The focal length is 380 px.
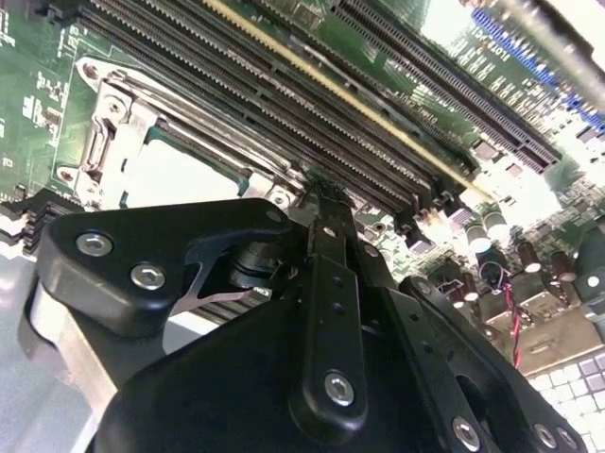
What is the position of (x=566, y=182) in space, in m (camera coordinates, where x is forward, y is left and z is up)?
(0.138, -0.099, 0.016)

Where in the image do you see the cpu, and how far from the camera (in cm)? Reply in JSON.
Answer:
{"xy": [175, 175], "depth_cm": 14.9}

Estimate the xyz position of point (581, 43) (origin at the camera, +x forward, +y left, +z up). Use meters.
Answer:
(0.047, -0.036, 0.023)

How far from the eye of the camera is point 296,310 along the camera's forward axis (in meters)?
0.085

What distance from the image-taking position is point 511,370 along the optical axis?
0.091 m

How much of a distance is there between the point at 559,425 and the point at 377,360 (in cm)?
4.1

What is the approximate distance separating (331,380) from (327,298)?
0.87 inches

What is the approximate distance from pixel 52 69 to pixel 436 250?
168mm

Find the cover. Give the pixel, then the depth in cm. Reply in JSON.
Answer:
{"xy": [113, 119], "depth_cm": 13.9}

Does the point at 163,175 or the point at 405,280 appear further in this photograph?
the point at 163,175

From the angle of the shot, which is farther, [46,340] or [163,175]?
[163,175]

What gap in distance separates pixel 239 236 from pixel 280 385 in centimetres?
4.3

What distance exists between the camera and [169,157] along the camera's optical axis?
14.4 centimetres

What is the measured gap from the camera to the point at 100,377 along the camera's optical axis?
0.063 meters

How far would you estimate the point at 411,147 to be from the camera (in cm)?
13.3

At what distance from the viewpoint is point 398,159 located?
5.37 inches

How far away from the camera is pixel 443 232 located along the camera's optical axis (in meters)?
0.138

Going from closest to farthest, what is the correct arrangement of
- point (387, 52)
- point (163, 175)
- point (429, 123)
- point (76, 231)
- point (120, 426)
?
1. point (120, 426)
2. point (76, 231)
3. point (387, 52)
4. point (429, 123)
5. point (163, 175)

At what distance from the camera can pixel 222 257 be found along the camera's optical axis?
107mm
